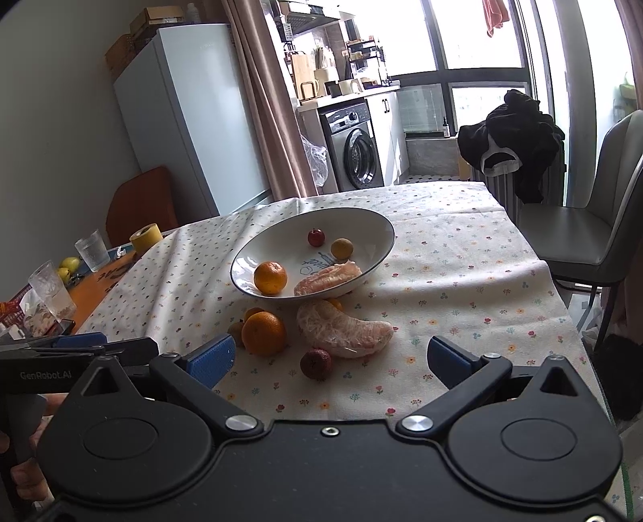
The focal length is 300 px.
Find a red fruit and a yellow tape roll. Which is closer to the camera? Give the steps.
Red fruit: pixel (316, 365), depth ~ 23.5 cm
Yellow tape roll: pixel (148, 236), depth ~ 61.6 cm
Depths: 23.5 < 61.6
Closer: red fruit
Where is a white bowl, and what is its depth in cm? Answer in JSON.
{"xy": [282, 243], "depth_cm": 43.6}
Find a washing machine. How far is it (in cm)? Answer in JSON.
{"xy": [347, 127], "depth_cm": 180.8}
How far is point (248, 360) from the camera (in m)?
0.279
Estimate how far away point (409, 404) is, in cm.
20.2
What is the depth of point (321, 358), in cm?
23.7
